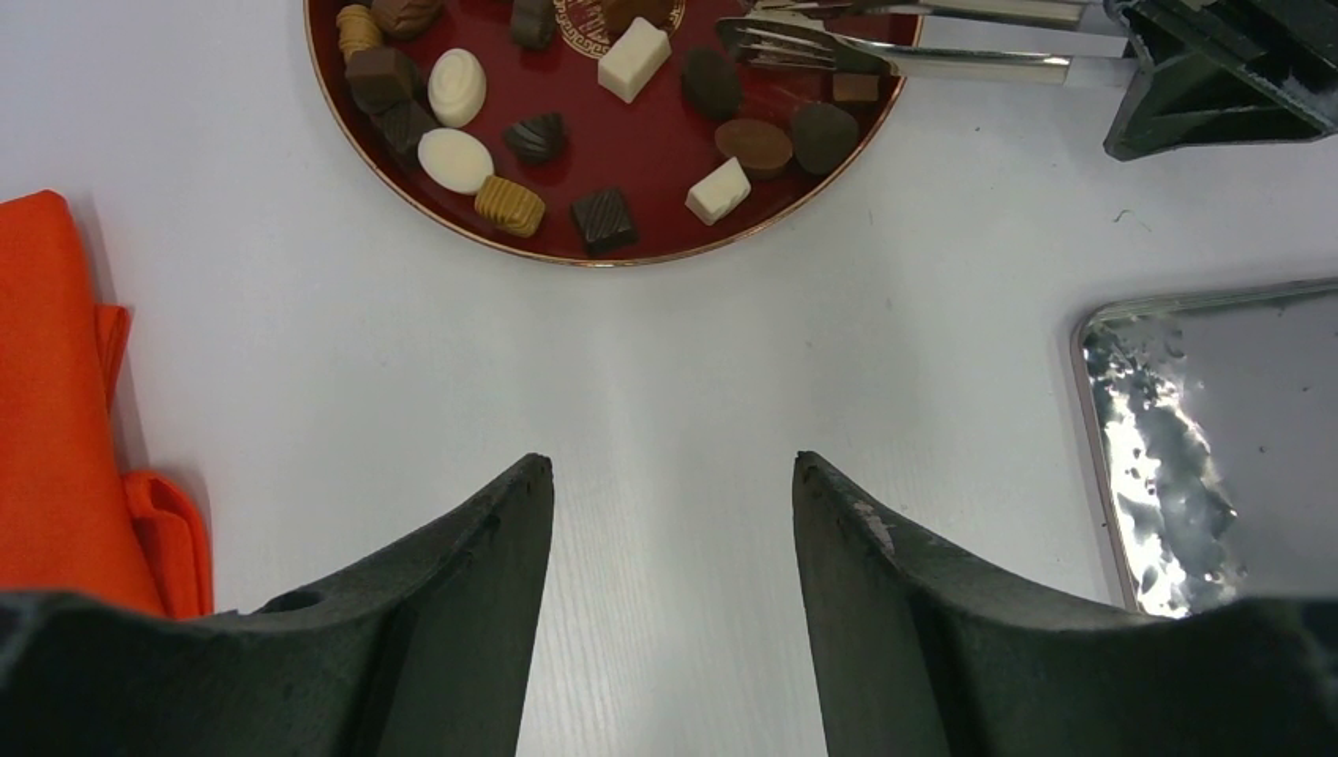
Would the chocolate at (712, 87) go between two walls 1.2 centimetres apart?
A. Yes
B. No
B.
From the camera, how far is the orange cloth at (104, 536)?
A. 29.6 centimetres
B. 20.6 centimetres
A.
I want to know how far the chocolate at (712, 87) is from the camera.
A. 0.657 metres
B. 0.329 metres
B.
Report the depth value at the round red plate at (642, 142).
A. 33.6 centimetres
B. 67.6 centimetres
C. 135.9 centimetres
A.
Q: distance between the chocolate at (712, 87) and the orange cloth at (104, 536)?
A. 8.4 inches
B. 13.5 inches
B.
